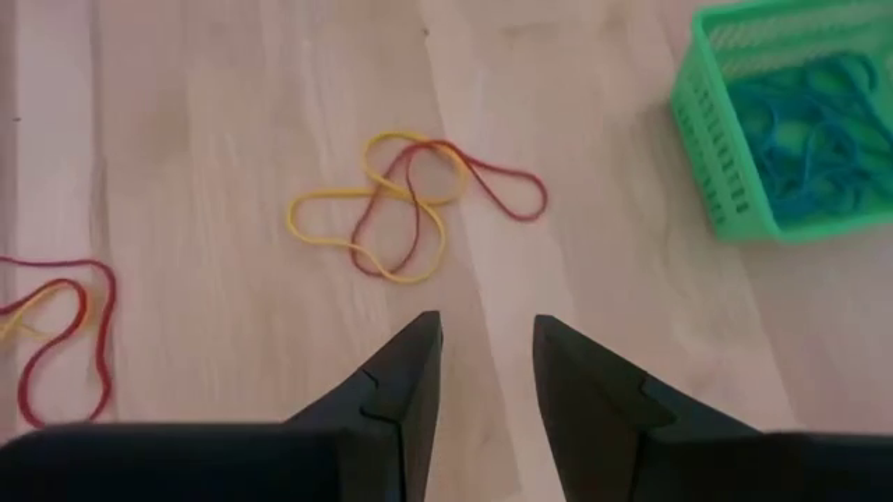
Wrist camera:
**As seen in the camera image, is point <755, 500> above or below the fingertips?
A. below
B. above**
A. below

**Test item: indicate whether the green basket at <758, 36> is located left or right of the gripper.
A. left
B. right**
B. right

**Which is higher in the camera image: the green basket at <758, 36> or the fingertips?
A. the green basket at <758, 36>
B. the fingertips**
A. the green basket at <758, 36>

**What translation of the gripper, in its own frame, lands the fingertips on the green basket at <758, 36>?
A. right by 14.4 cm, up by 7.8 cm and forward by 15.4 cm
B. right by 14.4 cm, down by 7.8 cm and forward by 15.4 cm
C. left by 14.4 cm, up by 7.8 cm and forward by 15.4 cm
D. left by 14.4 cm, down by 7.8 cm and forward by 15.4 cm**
A. right by 14.4 cm, up by 7.8 cm and forward by 15.4 cm

